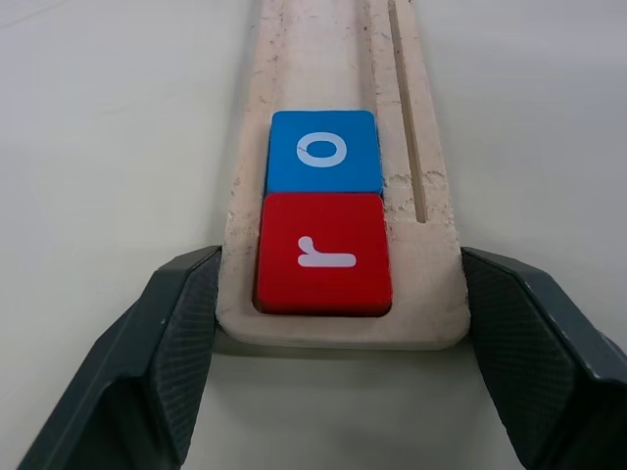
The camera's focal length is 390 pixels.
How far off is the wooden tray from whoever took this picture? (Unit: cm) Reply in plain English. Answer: From the viewpoint of this photo, the wooden tray is 9.3 cm away.
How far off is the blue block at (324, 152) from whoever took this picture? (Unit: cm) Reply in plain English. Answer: From the viewpoint of this photo, the blue block at (324, 152) is 10.7 cm away.
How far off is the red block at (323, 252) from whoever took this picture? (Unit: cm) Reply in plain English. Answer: From the viewpoint of this photo, the red block at (323, 252) is 9.1 cm away.
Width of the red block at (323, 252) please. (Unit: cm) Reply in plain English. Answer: A gripper closing on the red block at (323, 252) needs an opening of about 3.0 cm.
